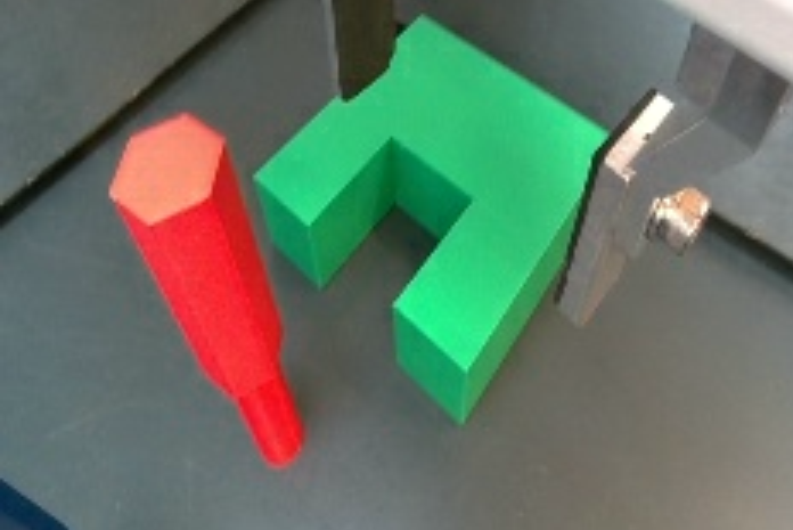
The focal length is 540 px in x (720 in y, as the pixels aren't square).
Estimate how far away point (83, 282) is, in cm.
21.5
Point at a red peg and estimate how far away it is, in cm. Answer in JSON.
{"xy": [176, 189], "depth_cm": 10.3}
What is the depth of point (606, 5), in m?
0.237
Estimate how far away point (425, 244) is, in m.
0.225
